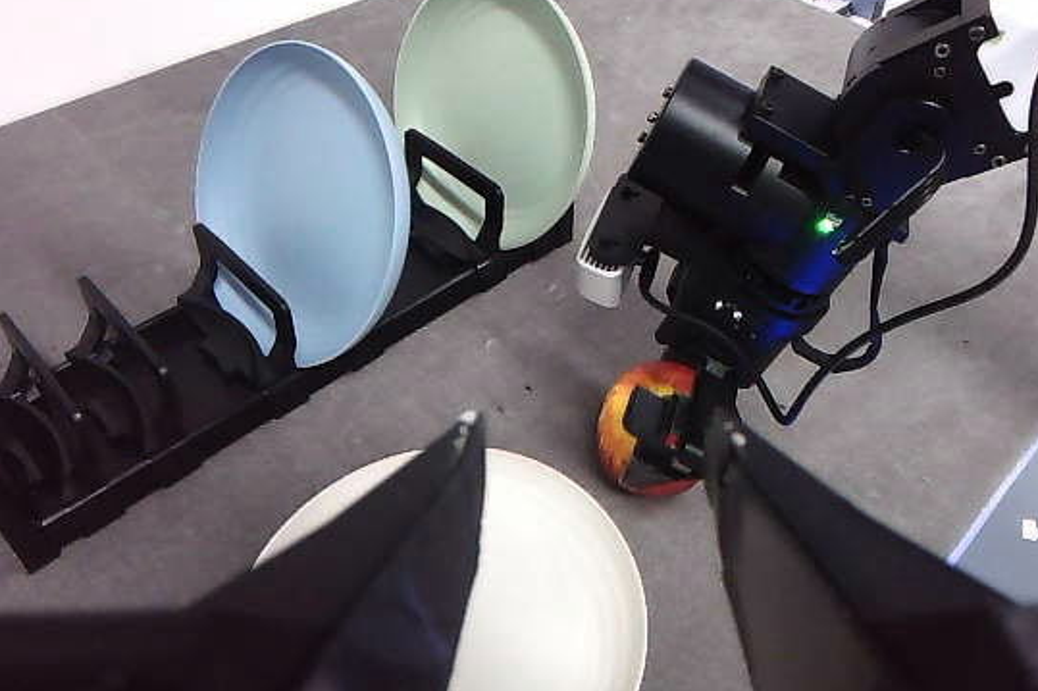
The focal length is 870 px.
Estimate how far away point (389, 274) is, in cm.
49.7
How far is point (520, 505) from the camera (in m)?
0.493
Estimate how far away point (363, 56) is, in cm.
86.1
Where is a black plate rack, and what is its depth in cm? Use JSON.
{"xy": [72, 437], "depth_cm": 50.3}
